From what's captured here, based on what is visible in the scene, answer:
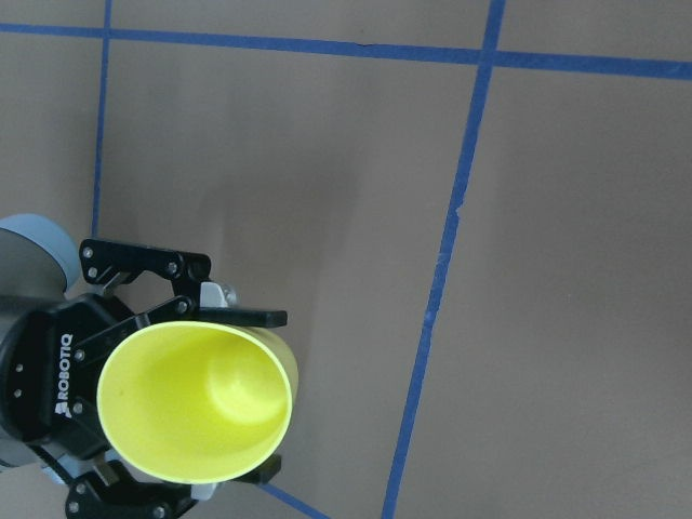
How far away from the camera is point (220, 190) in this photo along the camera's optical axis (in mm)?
462

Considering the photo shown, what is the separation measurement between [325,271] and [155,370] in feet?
0.67

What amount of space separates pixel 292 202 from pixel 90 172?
0.894ft

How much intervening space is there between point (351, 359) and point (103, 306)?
228 mm

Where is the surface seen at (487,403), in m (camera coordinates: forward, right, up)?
(0.362, 0.102, -0.106)

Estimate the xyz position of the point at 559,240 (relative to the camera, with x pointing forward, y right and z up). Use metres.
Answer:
(0.326, 0.139, 0.011)

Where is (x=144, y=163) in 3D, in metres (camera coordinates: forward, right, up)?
(0.507, -0.205, 0.095)

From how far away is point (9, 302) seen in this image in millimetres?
234

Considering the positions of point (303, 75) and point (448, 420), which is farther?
point (303, 75)

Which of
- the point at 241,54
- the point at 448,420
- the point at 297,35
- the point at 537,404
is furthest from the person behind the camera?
the point at 241,54

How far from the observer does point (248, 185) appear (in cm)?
44.6

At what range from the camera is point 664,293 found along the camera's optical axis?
301 millimetres

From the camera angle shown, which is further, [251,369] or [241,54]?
[241,54]

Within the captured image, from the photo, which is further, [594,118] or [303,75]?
[303,75]

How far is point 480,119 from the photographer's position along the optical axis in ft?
1.12

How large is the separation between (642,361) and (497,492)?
5.57 inches

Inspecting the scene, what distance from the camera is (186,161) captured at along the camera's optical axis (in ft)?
1.57

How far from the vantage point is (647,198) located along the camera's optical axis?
30.0 cm

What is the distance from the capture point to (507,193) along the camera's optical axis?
338 mm

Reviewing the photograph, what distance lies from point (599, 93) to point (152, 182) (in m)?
0.40

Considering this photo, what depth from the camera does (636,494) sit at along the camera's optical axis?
0.32 m

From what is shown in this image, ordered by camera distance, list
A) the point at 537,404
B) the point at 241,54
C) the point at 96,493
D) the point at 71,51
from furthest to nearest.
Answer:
the point at 71,51, the point at 241,54, the point at 537,404, the point at 96,493

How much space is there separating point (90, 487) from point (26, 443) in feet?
0.11
